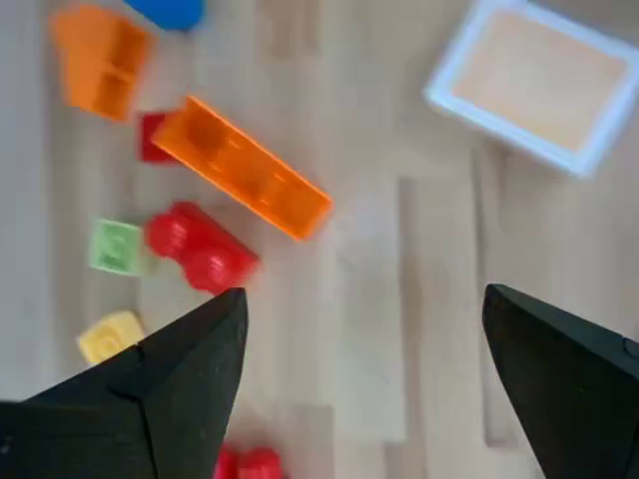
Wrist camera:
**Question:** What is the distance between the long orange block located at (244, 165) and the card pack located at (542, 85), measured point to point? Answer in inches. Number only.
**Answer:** 6.3

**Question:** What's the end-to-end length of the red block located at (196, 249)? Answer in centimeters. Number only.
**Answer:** 6.2

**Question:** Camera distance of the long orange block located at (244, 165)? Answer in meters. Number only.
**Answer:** 0.238

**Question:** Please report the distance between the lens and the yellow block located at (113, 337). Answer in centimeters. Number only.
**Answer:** 27.5

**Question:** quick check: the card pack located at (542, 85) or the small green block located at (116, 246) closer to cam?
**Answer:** card pack

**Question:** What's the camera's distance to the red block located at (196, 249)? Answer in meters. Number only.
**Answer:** 0.248

